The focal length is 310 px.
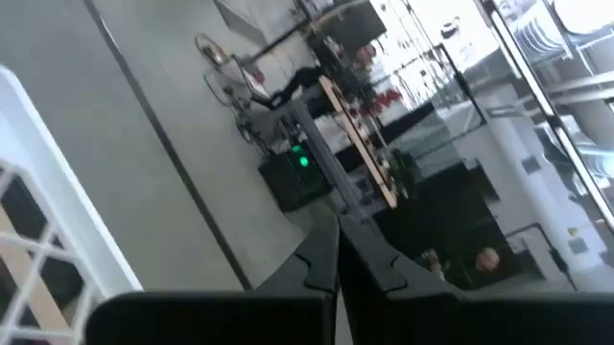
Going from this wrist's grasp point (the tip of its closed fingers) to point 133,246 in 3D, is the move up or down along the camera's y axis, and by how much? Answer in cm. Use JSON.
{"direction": "down", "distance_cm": 30.2}

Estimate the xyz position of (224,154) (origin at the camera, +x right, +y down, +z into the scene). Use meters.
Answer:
(-0.627, -0.143, 2.373)

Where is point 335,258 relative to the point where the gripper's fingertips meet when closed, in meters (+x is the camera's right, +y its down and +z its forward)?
(-0.004, 0.001, -0.036)

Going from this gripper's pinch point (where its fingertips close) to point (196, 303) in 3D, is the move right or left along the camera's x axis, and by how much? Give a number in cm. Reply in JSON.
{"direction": "left", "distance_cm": 2.3}

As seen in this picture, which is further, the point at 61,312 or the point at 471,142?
the point at 471,142

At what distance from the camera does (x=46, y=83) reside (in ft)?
4.511

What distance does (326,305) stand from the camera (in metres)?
0.037

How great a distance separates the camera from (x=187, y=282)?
1.515m

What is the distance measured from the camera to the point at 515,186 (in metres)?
3.302

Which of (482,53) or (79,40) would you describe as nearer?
(79,40)

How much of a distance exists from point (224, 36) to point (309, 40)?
3.341 ft

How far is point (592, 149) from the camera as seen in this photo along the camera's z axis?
9.840ft

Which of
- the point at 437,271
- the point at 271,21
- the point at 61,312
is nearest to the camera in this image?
the point at 61,312

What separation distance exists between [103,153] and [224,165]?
35.76 inches

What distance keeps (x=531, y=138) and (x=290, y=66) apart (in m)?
2.679

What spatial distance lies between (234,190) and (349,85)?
1.601m

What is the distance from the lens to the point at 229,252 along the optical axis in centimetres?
189.7

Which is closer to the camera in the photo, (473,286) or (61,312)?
(61,312)

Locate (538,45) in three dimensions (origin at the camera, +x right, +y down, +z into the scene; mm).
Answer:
(2184, -1213, 2923)

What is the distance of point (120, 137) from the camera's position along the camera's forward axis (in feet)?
5.226

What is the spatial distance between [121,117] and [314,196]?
5.260ft

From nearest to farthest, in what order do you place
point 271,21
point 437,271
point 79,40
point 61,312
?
point 61,312, point 79,40, point 437,271, point 271,21

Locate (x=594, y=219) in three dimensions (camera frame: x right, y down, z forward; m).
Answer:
(2.885, 0.466, 3.113)

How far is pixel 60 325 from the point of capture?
0.742 feet

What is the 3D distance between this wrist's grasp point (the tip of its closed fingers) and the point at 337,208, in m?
3.160

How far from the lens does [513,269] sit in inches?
128.13

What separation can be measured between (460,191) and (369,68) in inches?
65.25
